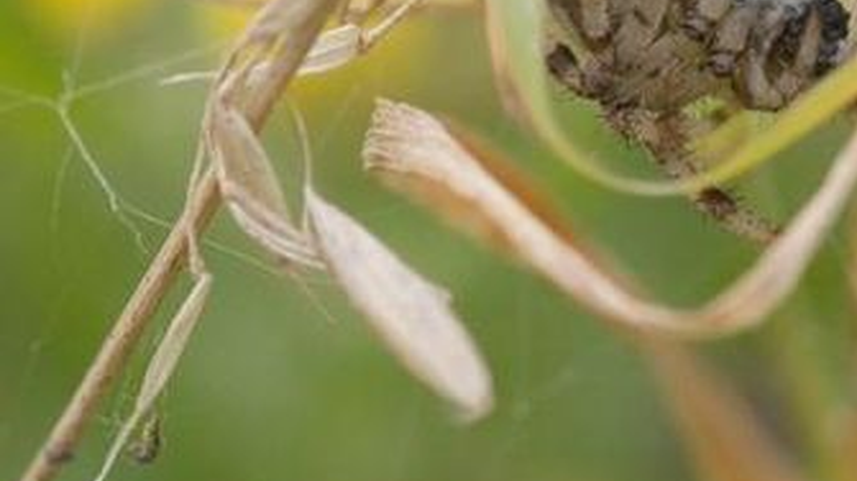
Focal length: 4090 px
How far does the dried leaf seen at <574, 269> lie from the point of view of this shot?
Somewhere near 16.0 cm.
Depth reading at the brown spider seen at <686, 11>?
Depth: 16.5 cm.
